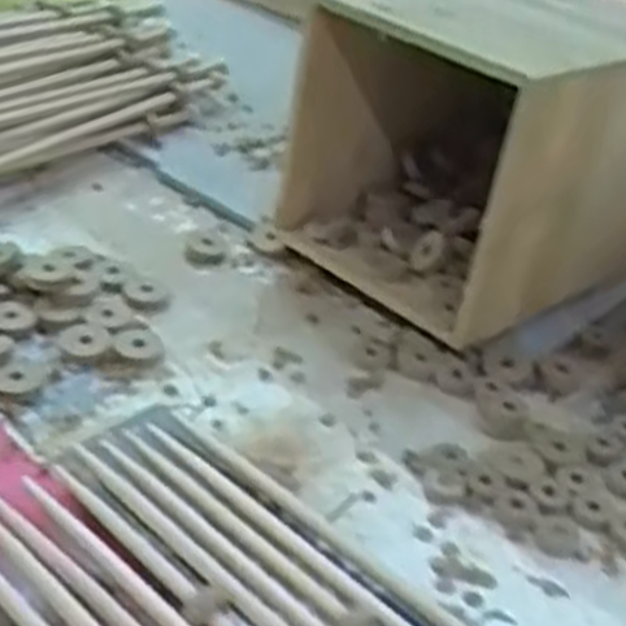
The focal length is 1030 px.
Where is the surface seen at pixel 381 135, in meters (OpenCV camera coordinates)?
(0.054, -0.142, 0.828)

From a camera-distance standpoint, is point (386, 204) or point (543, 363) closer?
point (543, 363)

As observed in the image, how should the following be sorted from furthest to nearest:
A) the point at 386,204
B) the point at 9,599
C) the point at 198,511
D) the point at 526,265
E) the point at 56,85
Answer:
the point at 56,85
the point at 386,204
the point at 526,265
the point at 198,511
the point at 9,599

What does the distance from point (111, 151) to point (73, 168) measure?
0.042m

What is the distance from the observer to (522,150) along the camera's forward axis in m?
0.644

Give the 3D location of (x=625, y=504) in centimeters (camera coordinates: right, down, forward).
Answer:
(18.8, 11.5, 62.5)

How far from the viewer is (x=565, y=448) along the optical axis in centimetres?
65.3

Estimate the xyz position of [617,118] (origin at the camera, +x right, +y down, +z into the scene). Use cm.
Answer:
(20.0, -12.8, 68.7)

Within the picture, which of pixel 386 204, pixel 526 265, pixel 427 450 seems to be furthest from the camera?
pixel 386 204

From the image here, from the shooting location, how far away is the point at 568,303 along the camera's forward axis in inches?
30.98

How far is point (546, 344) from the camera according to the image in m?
0.768

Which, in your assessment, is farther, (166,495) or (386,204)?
(386,204)

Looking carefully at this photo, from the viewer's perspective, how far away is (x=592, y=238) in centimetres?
75.4

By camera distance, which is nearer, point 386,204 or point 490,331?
point 490,331

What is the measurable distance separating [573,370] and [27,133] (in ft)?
1.623

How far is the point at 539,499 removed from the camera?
61.5 centimetres

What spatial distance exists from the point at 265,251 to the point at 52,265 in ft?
0.569

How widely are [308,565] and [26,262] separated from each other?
32.7 centimetres

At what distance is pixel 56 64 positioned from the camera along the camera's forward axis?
952 millimetres

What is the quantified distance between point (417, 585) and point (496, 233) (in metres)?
0.242

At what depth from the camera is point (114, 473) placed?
0.597 metres

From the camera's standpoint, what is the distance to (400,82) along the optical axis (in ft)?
2.592

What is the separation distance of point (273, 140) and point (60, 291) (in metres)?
0.328
